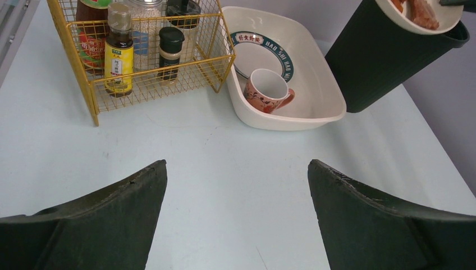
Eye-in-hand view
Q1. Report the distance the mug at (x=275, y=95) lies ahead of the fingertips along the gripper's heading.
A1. 0.297 metres.

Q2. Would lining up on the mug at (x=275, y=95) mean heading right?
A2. Yes.

